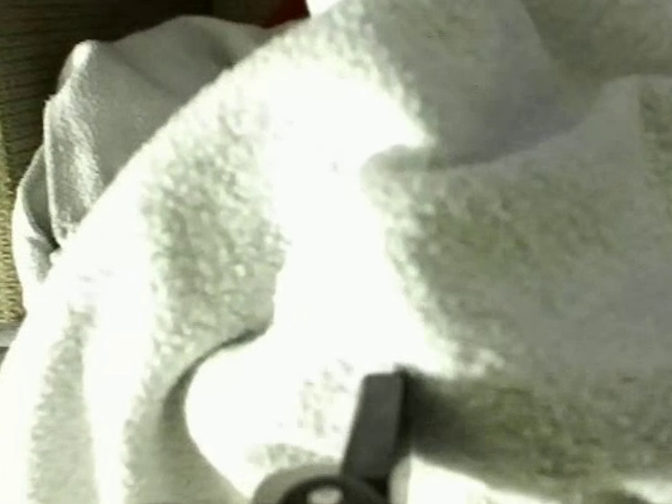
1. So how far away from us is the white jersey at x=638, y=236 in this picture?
Its depth is about 15.0 cm.
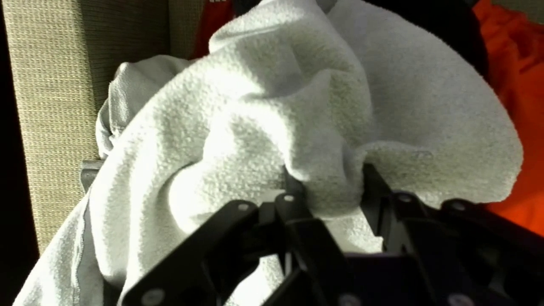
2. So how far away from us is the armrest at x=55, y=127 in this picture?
Its depth is about 41.1 cm.
